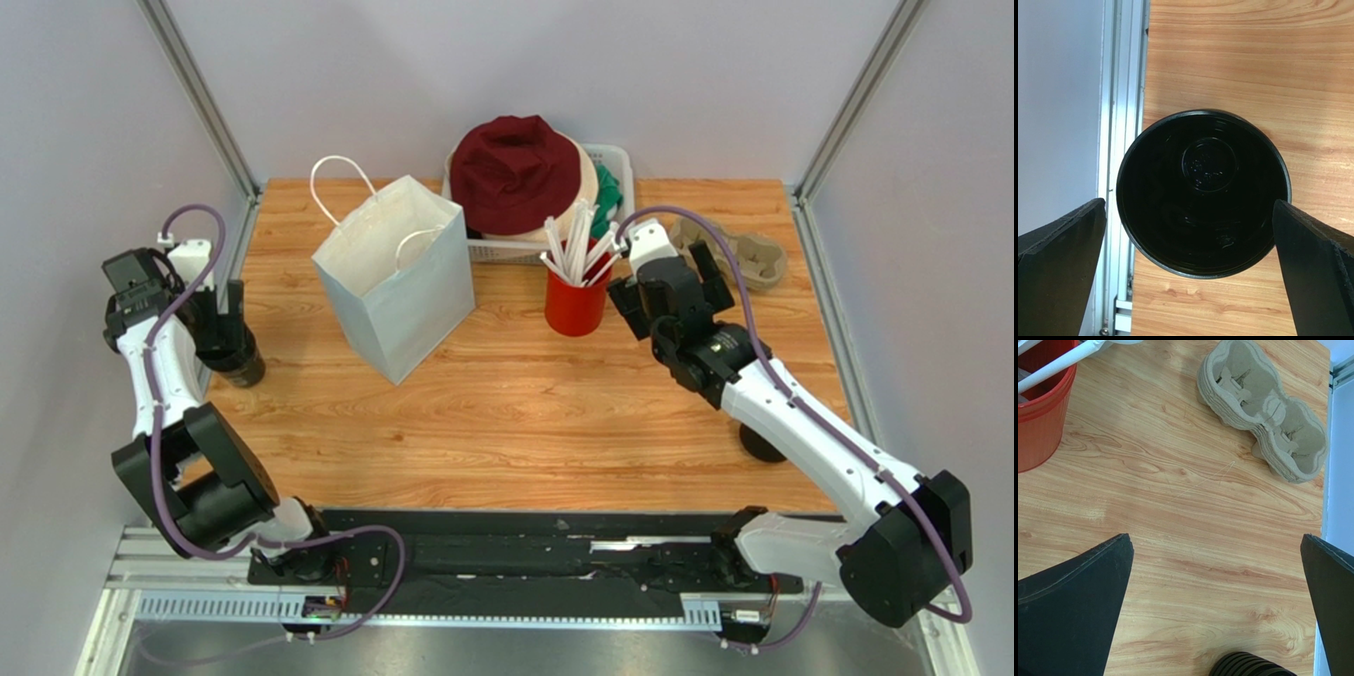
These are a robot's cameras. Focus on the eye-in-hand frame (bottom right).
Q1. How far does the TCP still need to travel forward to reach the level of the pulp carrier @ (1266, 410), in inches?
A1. Still 10.2 in.

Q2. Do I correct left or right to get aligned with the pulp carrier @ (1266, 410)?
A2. Right for the pulp carrier @ (1266, 410).

